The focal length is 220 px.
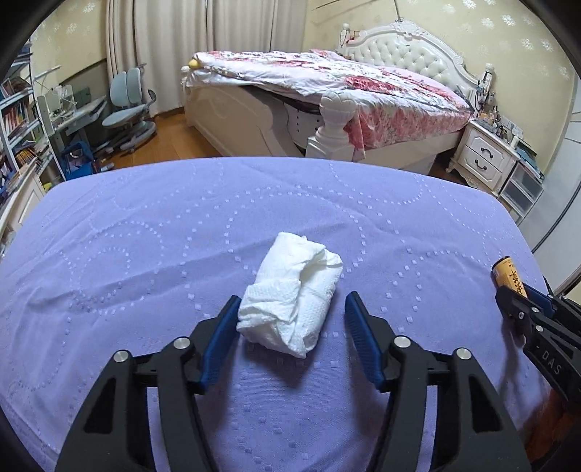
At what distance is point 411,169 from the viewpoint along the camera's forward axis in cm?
116.4

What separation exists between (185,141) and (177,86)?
3.503 ft

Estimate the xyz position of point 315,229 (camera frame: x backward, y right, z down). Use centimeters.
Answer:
(-16.3, 1.7, -1.1)

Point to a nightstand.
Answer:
(486, 156)

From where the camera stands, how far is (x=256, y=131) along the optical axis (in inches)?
33.30

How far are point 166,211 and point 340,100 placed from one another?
1.590 ft

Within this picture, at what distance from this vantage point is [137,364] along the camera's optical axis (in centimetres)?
6.1

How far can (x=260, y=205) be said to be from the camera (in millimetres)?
176

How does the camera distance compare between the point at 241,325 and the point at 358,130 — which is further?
the point at 358,130

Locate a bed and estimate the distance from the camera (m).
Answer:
[340,97], 0.448 m

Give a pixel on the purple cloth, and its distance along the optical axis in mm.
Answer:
(145, 254), 140 mm

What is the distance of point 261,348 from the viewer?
0.108 meters

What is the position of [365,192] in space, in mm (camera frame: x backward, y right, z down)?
(-194, 67, -48)

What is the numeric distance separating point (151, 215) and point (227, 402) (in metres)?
0.160

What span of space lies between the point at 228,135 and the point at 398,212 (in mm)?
1254

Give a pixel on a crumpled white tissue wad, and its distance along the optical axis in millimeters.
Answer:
(292, 296), 94 millimeters

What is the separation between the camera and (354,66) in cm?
133.9

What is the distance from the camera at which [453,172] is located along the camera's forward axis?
1558 mm

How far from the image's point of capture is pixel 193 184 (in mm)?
193

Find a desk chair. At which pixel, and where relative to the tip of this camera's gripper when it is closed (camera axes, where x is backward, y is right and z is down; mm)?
(127,105), offset (-1275, -1615, -1391)

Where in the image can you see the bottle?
(508, 276)

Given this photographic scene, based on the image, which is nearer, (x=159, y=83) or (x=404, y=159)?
(x=404, y=159)

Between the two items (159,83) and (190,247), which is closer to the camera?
(190,247)
